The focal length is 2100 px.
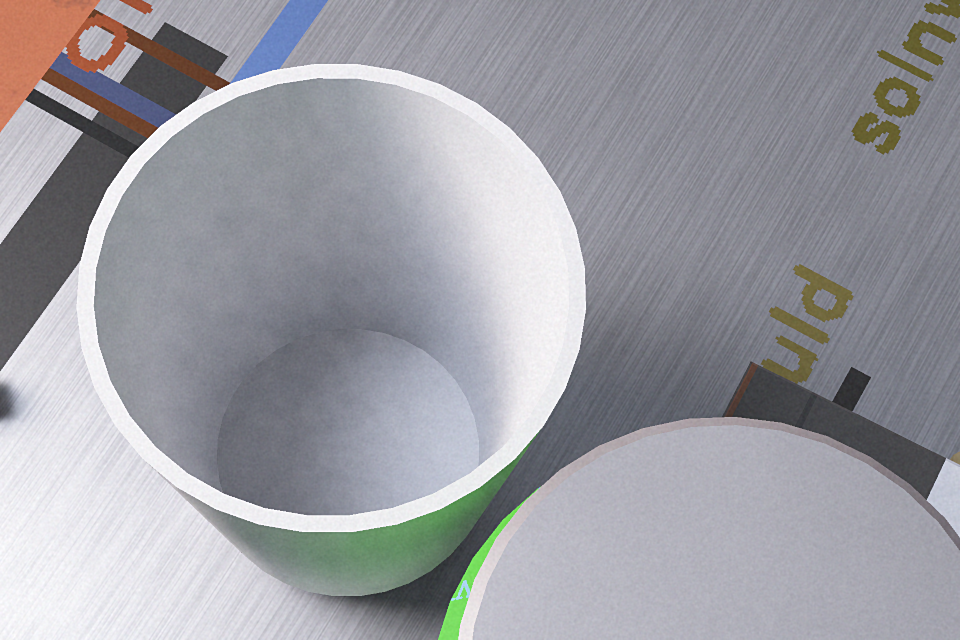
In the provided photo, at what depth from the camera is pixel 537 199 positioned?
1.261 ft

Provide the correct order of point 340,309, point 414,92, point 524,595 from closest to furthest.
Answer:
1. point 524,595
2. point 414,92
3. point 340,309

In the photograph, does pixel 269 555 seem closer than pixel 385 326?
Yes

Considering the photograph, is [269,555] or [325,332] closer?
[269,555]

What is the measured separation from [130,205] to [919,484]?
0.171m

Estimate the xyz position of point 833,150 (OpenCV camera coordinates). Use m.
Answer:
(0.083, -0.040, 0.494)

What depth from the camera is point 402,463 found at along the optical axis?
1.501 feet

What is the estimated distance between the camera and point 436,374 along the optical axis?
1.527 feet

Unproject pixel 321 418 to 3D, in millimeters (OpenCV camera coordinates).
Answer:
(-35, 22, 461)

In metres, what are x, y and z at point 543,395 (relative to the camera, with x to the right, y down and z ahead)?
(0.011, 0.013, 0.367)

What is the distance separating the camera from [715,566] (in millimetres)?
304

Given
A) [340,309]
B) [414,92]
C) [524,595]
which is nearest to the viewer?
[524,595]

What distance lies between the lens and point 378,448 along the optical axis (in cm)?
45.9

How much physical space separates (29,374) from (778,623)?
0.727 feet

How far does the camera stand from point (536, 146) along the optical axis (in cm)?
49.2

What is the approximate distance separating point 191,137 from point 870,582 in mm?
156

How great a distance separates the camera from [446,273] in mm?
435

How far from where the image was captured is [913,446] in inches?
17.10

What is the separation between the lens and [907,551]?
306mm

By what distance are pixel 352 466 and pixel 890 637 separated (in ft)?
0.588

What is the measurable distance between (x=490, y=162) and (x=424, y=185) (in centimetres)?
2.4

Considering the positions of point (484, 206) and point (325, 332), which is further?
point (325, 332)

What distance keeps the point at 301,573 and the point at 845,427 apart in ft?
0.382
